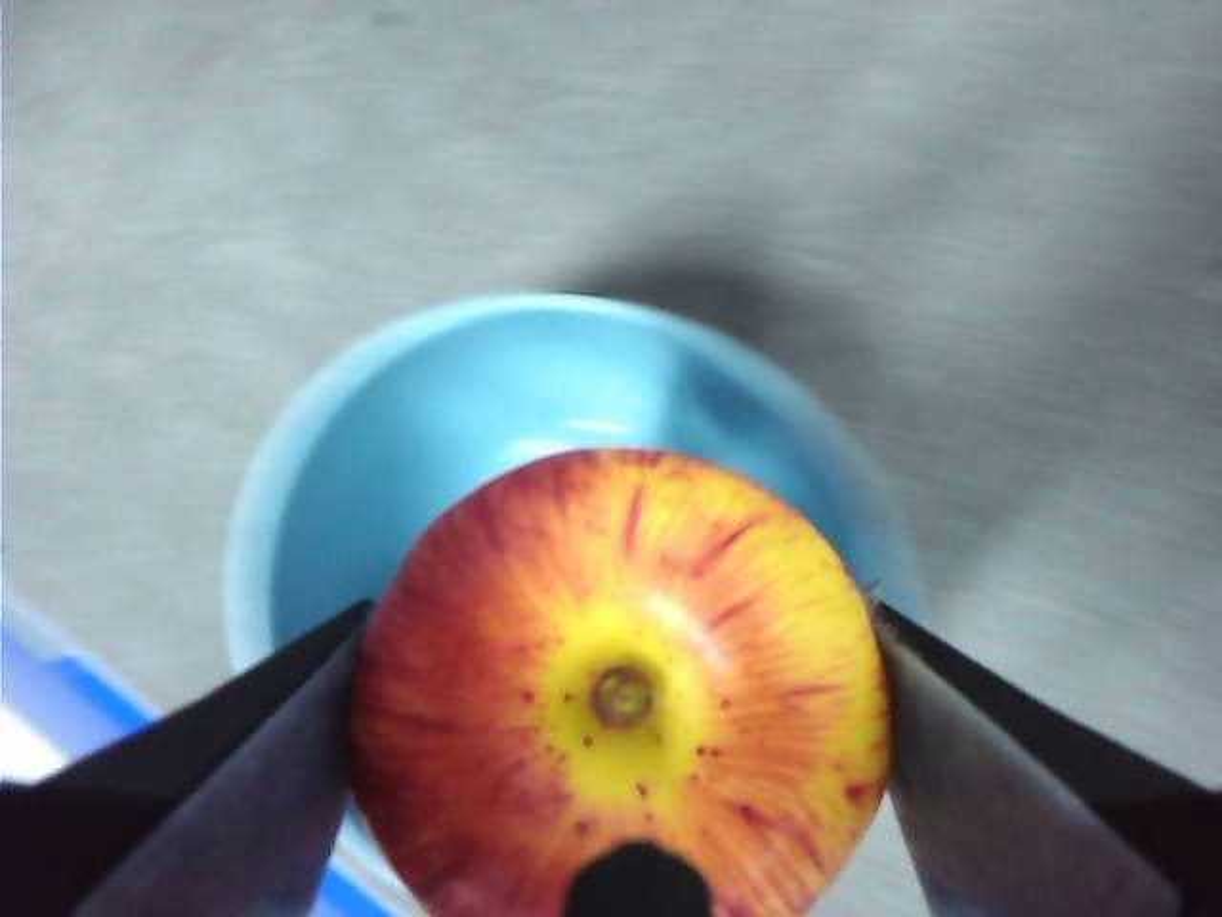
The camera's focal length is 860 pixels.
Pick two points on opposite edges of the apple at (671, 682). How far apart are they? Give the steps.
Actual size ≈ 6.7 cm
Edge pixels: (354, 682), (884, 682)
Size in pixels = 884 − 354 = 530 px
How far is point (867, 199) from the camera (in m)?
0.19
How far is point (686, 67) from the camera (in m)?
0.19
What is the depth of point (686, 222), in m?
0.20
